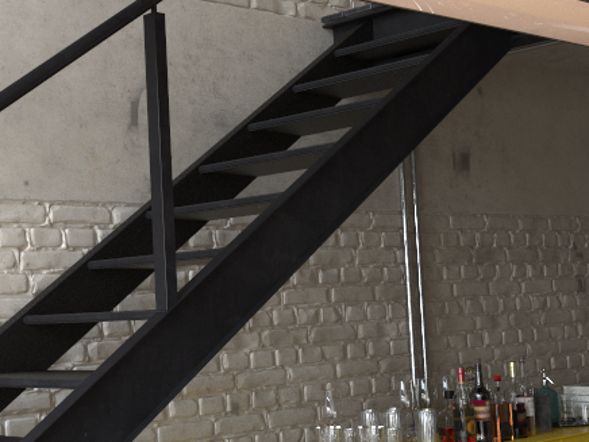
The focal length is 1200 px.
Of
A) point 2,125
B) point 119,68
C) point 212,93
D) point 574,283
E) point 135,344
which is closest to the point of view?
point 135,344

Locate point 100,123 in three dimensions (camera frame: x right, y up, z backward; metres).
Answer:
(-0.67, 0.34, -4.12)

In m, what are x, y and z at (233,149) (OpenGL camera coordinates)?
(-0.22, 0.26, -4.26)

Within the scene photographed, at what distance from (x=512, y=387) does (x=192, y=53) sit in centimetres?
183

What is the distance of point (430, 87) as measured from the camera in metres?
3.97

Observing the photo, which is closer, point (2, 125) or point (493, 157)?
point (2, 125)

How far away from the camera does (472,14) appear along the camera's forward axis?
3.99 feet

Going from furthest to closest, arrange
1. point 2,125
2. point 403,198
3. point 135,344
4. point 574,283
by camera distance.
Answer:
point 574,283 → point 403,198 → point 2,125 → point 135,344

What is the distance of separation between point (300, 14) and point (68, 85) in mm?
1243

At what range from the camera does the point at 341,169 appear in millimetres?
3621

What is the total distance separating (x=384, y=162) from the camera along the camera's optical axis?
12.4ft

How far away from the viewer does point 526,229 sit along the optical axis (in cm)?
593

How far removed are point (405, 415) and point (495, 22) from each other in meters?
3.73

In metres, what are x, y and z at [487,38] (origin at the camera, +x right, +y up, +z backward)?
(0.67, 0.64, -4.23)

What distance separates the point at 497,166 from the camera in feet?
19.0

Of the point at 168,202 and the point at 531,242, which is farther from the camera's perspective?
the point at 531,242

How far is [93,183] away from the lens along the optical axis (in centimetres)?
408

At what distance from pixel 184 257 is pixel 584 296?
132 inches

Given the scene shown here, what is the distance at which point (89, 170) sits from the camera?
13.4 feet

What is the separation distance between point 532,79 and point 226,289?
328 centimetres

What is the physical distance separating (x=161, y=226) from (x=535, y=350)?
3.24 m

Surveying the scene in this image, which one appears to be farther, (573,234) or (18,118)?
(573,234)

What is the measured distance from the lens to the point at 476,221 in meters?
5.64
